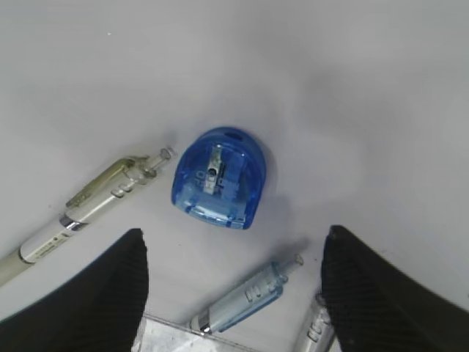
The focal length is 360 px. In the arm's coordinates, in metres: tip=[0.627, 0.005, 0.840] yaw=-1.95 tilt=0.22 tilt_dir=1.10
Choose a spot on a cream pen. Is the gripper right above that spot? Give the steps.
Cream pen: at (89, 213)
Going straight down, the gripper lands at: (245, 197)
Gap right in the picture ≈ -0.075 m
Gap up in the picture ≈ -0.018 m
Picture right, in the arm's axes = (cos(yaw), sin(yaw)) = (cos(-1.95), sin(-1.95)) = (-0.370, -0.929)
Picture up, in the arm's axes = (-sin(yaw), cos(yaw)) = (0.929, -0.370)
Move = gap right × picture right + gap up × picture up = -0.075 × (-0.370, -0.929) + (-0.018) × (0.929, -0.370) = (0.011, 0.076) m
New position = tip + move = (0.627, 0.005) + (0.011, 0.076) = (0.638, 0.081) m
Length of the move = √(0.011² + 0.076²) = 0.077 m
Lined up (within 0.02 m)? 0.077 ≥ 0.02, so no
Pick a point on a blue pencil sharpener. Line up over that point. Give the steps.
Blue pencil sharpener: at (218, 179)
Going straight down, the gripper lands at: (245, 197)
Gap right in the picture ≈ -0.012 m
Gap up in the picture ≈ 0.006 m
Picture right, in the arm's axes = (cos(yaw), sin(yaw)) = (cos(-1.95), sin(-1.95)) = (-0.370, -0.929)
Picture up, in the arm's axes = (-sin(yaw), cos(yaw)) = (0.929, -0.370)
Move = gap right × picture right + gap up × picture up = -0.012 × (-0.370, -0.929) + 0.006 × (0.929, -0.370) = (0.010, 0.009) m
New position = tip + move = (0.627, 0.005) + (0.010, 0.009) = (0.637, 0.014) m
Length of the move = √(0.010² + 0.009²) = 0.013 m
Lined up before moving (within 0.02 m)? 0.013 < 0.02, so yes
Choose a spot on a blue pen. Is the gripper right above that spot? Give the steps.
Blue pen: at (245, 296)
Going straight down, the gripper lands at: (245, 197)
Gap right in the picture ≈ 0.000 m
Gap up in the picture ≈ -0.053 m
Picture right, in the arm's axes = (cos(yaw), sin(yaw)) = (cos(-1.95), sin(-1.95)) = (-0.370, -0.929)
Picture up, in the arm's axes = (-sin(yaw), cos(yaw)) = (0.929, -0.370)
Move = gap right × picture right + gap up × picture up = 0.000 × (-0.370, -0.929) + (-0.053) × (0.929, -0.370) = (-0.049, 0.020) m
New position = tip + move = (0.627, 0.005) + (-0.049, 0.020) = (0.578, 0.025) m
Length of the move = √((-0.049)² + 0.020²) = 0.053 m
Lined up (within 0.02 m)? 0.053 ≥ 0.02, so no
